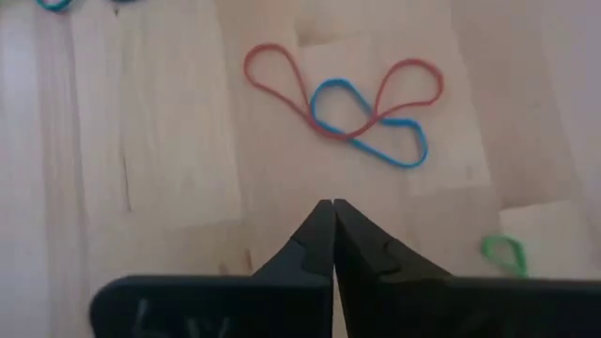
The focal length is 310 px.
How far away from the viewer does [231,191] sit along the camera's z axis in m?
0.170

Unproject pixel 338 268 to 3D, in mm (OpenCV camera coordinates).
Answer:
(11, 29, 89)

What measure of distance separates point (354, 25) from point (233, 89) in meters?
0.082

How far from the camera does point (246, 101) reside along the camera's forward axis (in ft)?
0.582

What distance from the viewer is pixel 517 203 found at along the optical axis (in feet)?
0.536

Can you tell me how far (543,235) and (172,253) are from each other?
200 mm

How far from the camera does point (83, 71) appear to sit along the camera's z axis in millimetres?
184

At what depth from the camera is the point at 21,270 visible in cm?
16.9

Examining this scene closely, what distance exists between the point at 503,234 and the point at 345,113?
107mm

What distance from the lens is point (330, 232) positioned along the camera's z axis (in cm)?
7.9

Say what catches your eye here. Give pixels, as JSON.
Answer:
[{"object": "small green band", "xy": [504, 251]}, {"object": "blue band", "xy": [403, 122]}, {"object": "red band", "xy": [283, 79]}]

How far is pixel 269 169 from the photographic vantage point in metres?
0.171

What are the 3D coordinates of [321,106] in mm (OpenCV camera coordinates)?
(13, -35, 175)

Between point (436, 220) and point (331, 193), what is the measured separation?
0.190ft

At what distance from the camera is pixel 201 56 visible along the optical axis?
18.2 cm
